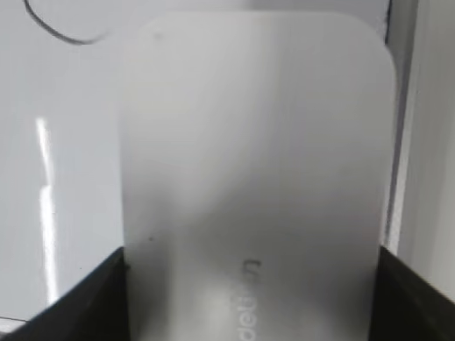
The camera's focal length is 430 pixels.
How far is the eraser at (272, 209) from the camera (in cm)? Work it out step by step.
Actual size ≈ 6.3 cm
Opposite edges: (123, 209), (381, 210)
Size in the image = sqrt((381 - 123)^2 + (210 - 209)^2) = 258 px
Depth = focal length * actual size / size in the image = 430 * 6.3 / 258 = 10.5 cm
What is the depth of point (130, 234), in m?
0.108
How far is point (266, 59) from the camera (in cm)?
9.5
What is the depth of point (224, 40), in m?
0.095
